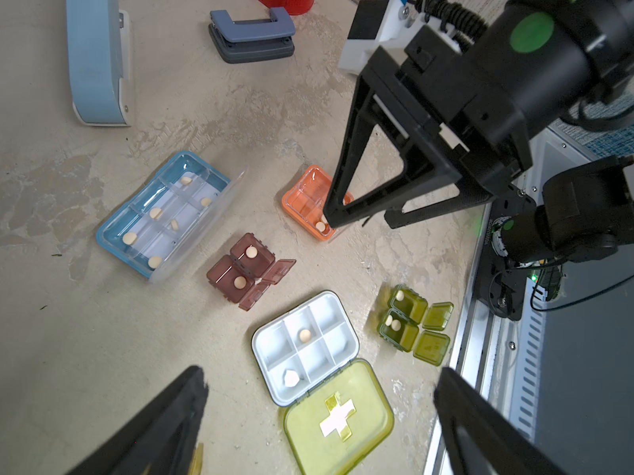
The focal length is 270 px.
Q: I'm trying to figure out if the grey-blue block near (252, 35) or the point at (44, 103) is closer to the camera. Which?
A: the point at (44, 103)
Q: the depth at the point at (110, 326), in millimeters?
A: 226 mm
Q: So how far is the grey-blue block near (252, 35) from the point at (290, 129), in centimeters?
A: 11.5 cm
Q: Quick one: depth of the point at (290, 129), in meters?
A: 0.339 m
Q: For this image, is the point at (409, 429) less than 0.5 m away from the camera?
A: yes
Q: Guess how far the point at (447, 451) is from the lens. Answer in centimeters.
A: 9.1 cm
